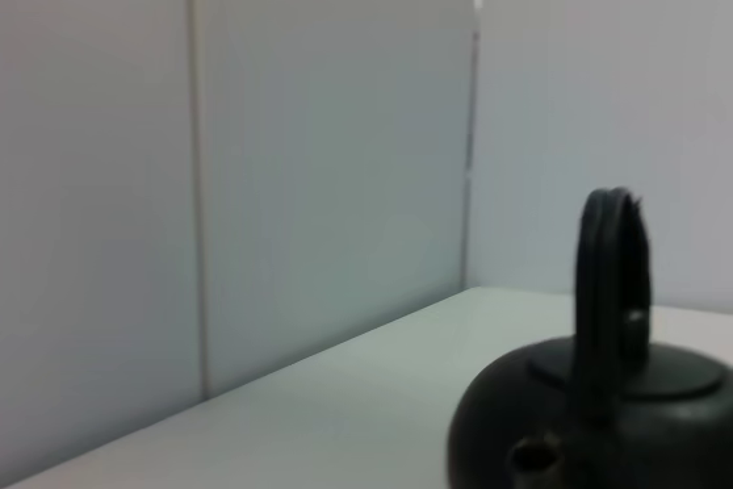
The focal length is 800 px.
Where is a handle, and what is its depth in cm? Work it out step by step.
Pixel: (611, 263)
Opposite edges: (608, 415), (617, 189)
Size in the image = √((617 − 608)² + (415 − 189)²) = 226 px
Actual size ≈ 8.6 cm
Depth = focal length × actual size ÷ size in the image = 800 × 8.6 ÷ 226 = 30.4 cm
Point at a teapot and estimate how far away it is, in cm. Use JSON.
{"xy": [591, 439], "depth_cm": 27.6}
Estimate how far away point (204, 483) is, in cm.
41.7
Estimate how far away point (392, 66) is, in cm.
64.9
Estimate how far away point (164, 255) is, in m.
0.485
